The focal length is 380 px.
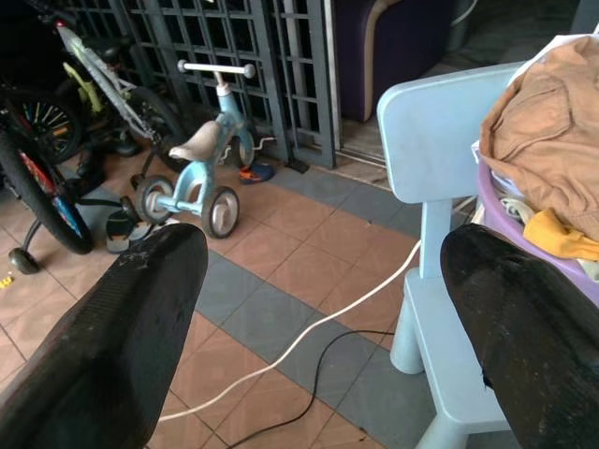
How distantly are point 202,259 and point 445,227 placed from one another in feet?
1.97

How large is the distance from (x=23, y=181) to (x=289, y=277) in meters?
0.78

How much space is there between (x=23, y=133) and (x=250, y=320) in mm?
968

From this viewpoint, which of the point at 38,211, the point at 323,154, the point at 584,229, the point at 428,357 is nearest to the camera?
the point at 584,229

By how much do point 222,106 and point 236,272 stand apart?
61.0cm

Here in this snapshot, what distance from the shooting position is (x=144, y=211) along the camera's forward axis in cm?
129.0

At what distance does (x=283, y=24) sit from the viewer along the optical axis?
123.5cm

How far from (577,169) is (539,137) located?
0.06 metres

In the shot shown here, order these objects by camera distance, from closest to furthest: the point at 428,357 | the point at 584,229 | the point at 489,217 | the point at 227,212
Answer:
the point at 584,229 < the point at 489,217 < the point at 428,357 < the point at 227,212

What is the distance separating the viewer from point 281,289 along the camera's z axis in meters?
1.11

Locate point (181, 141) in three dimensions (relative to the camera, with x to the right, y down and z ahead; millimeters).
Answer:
(-453, -295, 1402)

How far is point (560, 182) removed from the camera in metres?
0.35

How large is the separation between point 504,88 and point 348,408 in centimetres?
72.6

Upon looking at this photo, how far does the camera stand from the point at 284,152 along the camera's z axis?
4.947 feet

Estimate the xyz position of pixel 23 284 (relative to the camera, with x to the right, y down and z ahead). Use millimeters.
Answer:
(-913, 207, 1232)

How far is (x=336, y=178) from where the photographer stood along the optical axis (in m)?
1.44

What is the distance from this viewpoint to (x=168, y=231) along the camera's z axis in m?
0.09

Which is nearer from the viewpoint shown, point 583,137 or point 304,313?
point 583,137

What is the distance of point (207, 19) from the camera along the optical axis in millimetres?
1368

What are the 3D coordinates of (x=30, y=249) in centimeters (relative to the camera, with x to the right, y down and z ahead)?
(-98.0, 10.0, 135.4)

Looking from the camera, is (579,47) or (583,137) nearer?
(583,137)

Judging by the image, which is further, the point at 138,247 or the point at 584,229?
the point at 584,229

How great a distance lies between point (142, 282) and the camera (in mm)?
68
